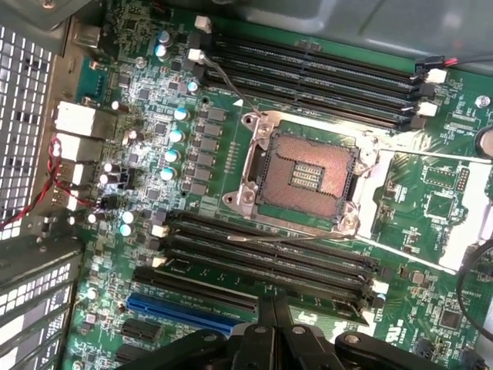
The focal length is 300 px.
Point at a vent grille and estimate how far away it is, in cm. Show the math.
Pixel: (25, 62)
Endpoints: (25, 39), (25, 204)
Size in the image = 204 - 39 = 165 px
True size ~ 9.3 cm
Depth = focal length * true size / size in the image = 300 * 9.3 / 165 = 16.9 cm
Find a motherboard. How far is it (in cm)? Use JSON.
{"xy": [365, 152], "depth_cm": 20.2}
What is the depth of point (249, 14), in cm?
19.8
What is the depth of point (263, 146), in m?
0.207
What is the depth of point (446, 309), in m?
0.209
